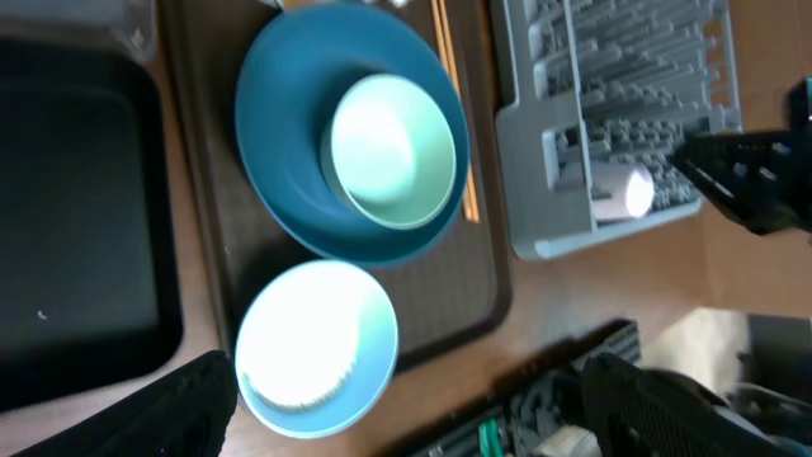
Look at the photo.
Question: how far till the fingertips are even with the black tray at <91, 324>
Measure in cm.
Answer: 12.4 centimetres

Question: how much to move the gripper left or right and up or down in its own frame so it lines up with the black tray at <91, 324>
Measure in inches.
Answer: 7.5 inches left, then 3.5 inches down

